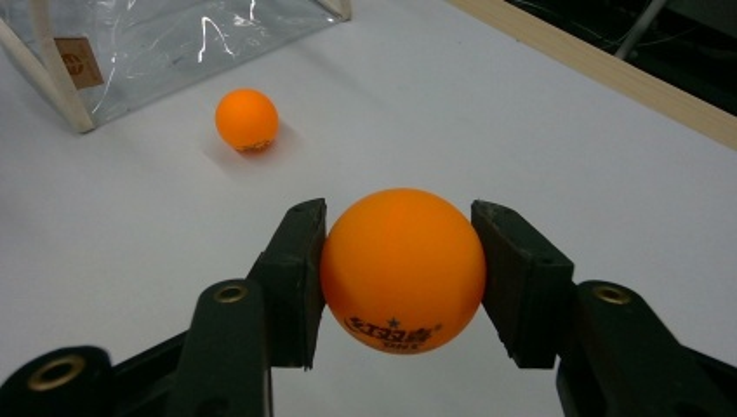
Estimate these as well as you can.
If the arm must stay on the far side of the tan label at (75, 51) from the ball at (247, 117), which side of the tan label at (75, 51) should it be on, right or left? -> Left
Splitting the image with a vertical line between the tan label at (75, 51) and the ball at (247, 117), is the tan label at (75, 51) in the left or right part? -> Left
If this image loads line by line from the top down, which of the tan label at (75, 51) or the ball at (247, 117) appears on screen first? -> The tan label
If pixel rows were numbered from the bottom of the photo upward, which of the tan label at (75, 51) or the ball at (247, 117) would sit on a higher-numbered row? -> The tan label
